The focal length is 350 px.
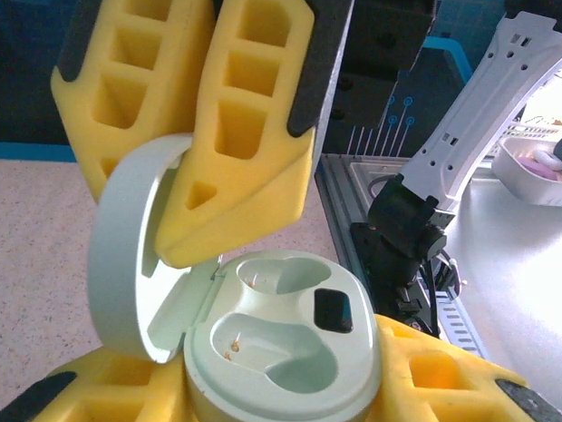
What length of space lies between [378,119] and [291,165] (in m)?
0.07

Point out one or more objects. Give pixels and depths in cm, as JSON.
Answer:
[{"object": "white dish", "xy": [532, 169], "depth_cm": 72.2}, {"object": "lid", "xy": [125, 255], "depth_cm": 4.8}, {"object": "pale green charging case", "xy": [287, 347], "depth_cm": 6.7}]

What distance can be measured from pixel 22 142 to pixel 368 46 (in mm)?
753

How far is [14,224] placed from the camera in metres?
0.49

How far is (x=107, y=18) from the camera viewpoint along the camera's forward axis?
0.07m

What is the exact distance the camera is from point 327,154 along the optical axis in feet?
2.35

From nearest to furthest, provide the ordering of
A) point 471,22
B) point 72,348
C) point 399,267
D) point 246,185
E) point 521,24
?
1. point 246,185
2. point 521,24
3. point 72,348
4. point 399,267
5. point 471,22

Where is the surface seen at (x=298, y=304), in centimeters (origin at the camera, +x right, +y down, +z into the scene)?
(0.4, 1.9, 7.2)

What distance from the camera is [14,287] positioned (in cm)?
41.3

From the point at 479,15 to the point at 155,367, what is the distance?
2.358 feet

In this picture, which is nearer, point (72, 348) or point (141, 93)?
point (141, 93)

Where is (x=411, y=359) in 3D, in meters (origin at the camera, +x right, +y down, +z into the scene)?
(0.024, 0.028, 0.065)

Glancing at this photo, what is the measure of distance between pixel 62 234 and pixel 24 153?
0.846ft

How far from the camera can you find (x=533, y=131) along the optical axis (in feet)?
2.43

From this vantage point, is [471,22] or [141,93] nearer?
[141,93]

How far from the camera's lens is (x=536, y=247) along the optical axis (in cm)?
58.7

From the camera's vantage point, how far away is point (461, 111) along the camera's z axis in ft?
1.17

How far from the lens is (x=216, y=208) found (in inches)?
2.51
